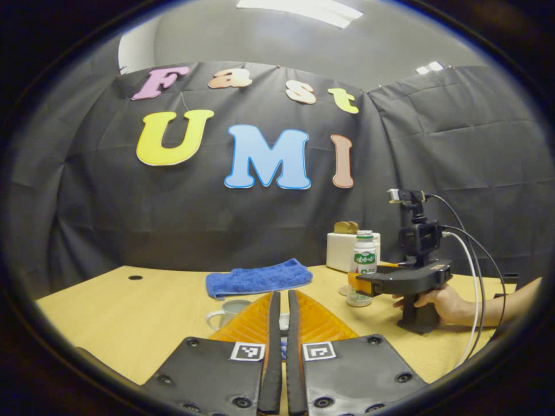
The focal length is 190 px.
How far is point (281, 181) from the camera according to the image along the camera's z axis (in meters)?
0.765

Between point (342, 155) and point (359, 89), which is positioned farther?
point (359, 89)

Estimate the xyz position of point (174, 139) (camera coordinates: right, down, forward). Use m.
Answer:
(-0.439, -0.330, 0.654)

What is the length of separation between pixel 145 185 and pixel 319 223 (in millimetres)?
765

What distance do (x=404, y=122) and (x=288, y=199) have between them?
3.026 feet

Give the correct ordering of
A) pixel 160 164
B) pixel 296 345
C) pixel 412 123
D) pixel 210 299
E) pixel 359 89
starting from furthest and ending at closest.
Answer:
pixel 359 89
pixel 412 123
pixel 160 164
pixel 210 299
pixel 296 345

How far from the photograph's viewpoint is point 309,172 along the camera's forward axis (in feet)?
2.652

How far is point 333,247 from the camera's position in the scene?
0.721 metres

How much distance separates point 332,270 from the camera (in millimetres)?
700

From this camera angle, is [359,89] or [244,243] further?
[359,89]

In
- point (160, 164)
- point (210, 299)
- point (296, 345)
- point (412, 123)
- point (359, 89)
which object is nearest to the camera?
point (296, 345)

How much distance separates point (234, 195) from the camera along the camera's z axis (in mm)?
711

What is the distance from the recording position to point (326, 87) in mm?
956

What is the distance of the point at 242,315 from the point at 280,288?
464 millimetres

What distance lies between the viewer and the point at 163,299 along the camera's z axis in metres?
0.381

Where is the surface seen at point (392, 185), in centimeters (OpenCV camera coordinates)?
(62.8, -14.3, 88.3)

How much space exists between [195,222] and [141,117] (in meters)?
0.659

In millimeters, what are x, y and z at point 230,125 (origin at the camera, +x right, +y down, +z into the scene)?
(-208, -416, 734)

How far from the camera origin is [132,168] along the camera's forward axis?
59.2cm

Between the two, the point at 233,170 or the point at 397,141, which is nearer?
the point at 233,170

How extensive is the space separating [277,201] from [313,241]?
0.250 metres

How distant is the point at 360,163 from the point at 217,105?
807 mm

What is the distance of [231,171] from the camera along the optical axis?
71.2 centimetres
